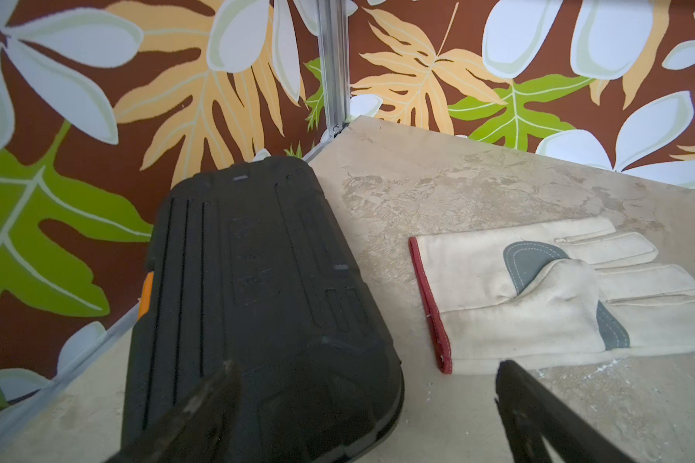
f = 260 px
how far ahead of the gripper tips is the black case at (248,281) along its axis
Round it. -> About 7 centimetres
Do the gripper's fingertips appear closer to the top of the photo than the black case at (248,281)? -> No
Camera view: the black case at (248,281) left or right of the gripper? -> Left
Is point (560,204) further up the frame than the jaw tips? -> Yes
